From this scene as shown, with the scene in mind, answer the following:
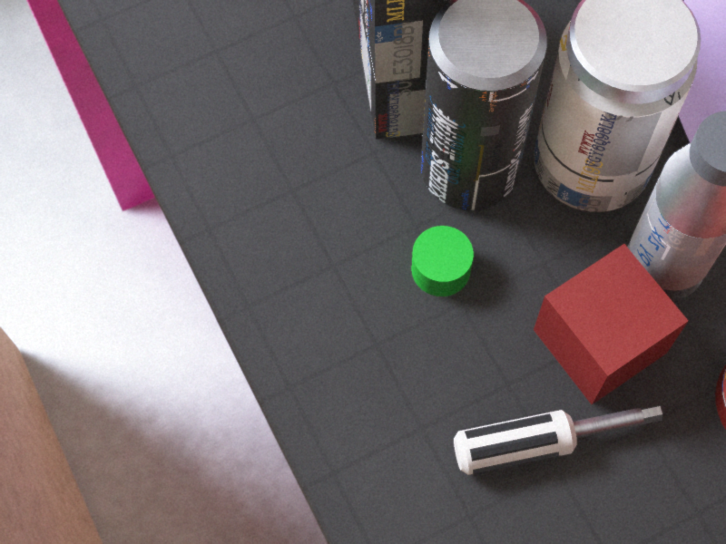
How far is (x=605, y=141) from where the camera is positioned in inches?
23.62

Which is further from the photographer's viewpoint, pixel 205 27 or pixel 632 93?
pixel 205 27

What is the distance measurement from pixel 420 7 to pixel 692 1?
0.203 metres

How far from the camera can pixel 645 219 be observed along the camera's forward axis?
61.3 centimetres

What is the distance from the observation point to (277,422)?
63.6 centimetres

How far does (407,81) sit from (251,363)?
165 millimetres

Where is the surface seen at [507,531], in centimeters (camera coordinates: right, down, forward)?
(7.0, 12.7, 61.4)

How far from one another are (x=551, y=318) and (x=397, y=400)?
0.088m

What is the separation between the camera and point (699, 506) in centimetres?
61.7

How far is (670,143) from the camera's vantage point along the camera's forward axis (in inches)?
27.27

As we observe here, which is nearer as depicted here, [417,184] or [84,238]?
[417,184]

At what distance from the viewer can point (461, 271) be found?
2.109ft

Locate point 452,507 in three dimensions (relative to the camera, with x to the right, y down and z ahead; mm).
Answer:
(44, 116, 619)

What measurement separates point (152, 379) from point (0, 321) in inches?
7.92

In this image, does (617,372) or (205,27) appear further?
(205,27)

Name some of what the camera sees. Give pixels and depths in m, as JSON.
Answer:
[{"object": "block", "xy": [608, 323], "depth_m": 0.602}, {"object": "screwdriver", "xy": [536, 437], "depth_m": 0.608}]

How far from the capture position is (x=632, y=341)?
599 millimetres

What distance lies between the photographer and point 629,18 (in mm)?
572
